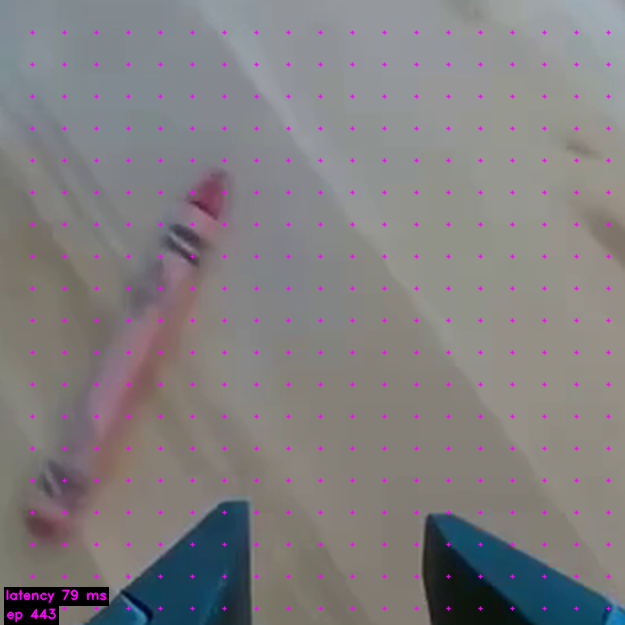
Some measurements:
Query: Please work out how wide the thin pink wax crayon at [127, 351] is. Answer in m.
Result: 0.014m
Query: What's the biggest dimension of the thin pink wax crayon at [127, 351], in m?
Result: 0.096m
